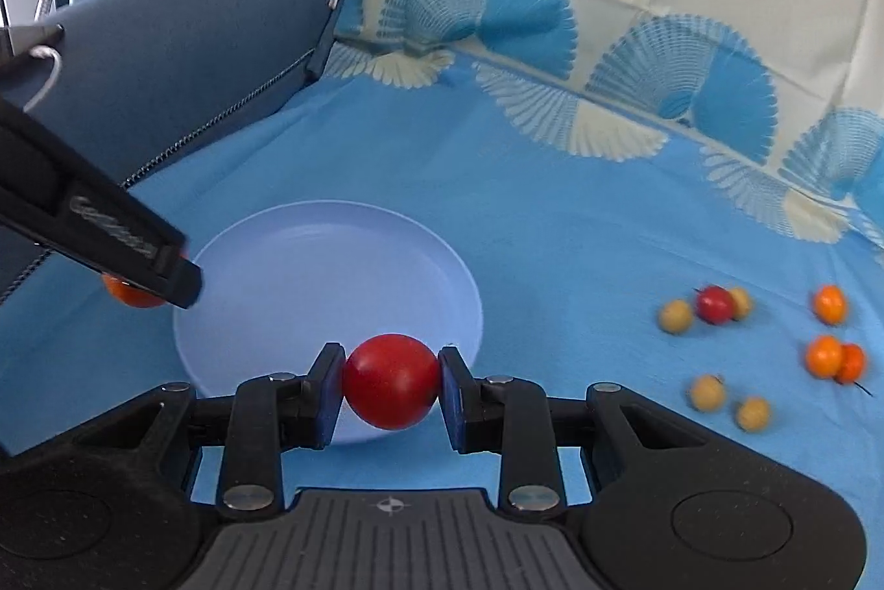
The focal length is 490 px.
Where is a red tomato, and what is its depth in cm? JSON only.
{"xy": [392, 381], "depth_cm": 12.1}
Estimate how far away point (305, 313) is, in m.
0.305
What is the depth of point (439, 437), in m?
0.254
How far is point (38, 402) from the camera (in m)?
0.226
